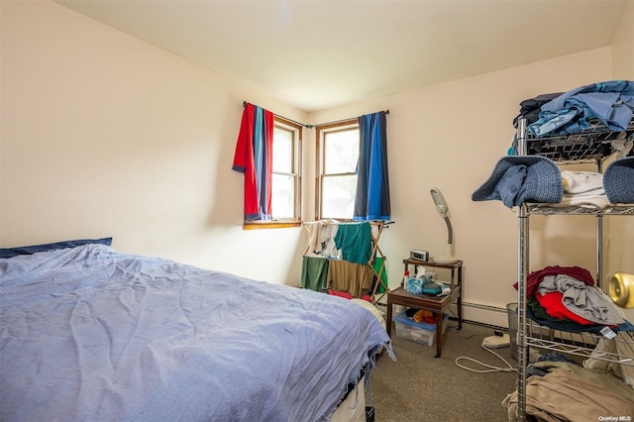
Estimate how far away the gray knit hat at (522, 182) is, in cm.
117.2
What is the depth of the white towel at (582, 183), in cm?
115.2
